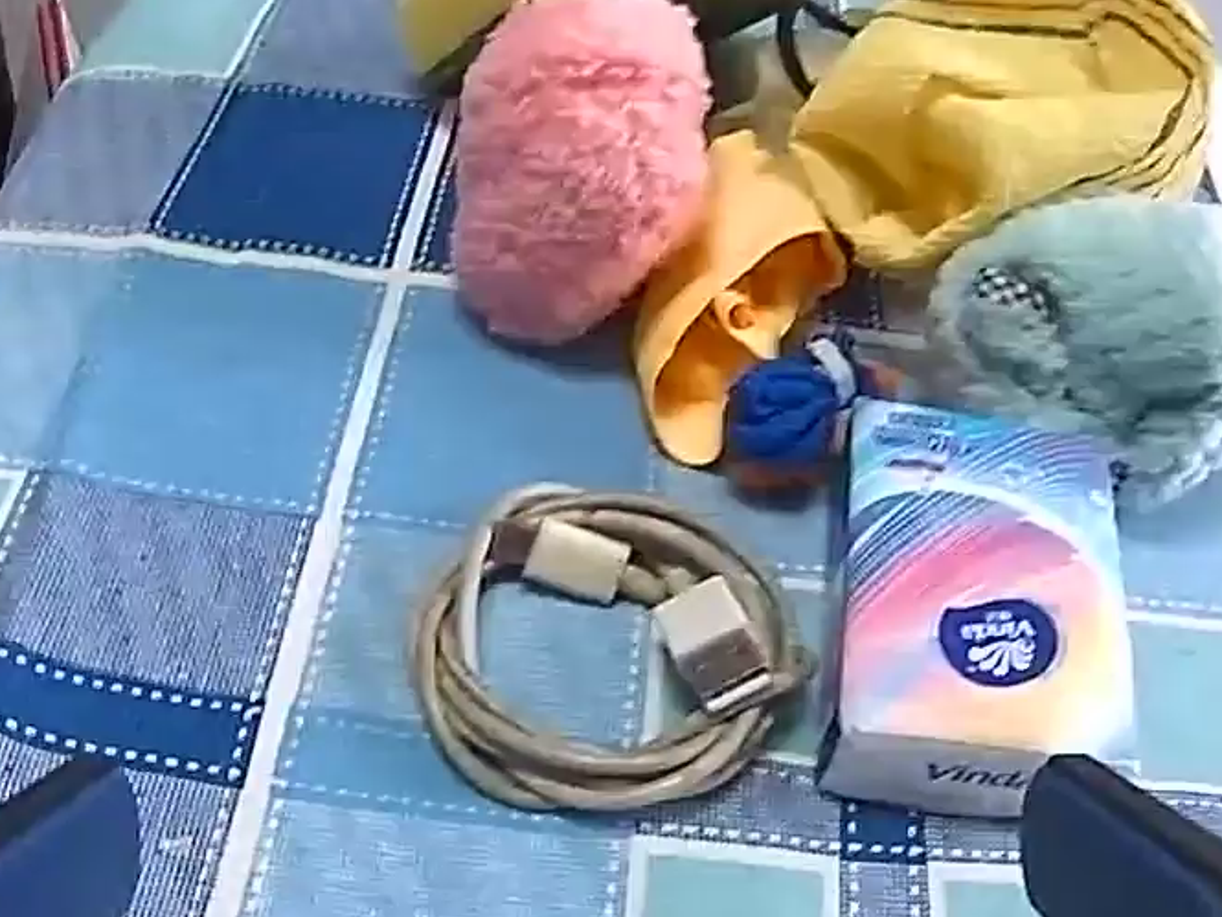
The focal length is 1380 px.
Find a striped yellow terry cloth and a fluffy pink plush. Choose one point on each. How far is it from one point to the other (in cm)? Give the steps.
Striped yellow terry cloth: at (982, 94), depth ≈ 27.0 cm
Fluffy pink plush: at (585, 101), depth ≈ 25.7 cm
Offset in the image plane ≈ 8.3 cm
Depth offset = 27.0 − 25.7 = 1.3 cm
Distance = √(offset in the image plane² + depth offset²) = √(8.3² + 1.3²) = 8.4 cm
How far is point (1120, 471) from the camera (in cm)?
26.4
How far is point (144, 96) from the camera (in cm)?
34.9
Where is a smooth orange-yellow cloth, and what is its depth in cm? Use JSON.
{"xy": [758, 260], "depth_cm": 27.3}
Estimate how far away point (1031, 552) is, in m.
0.234
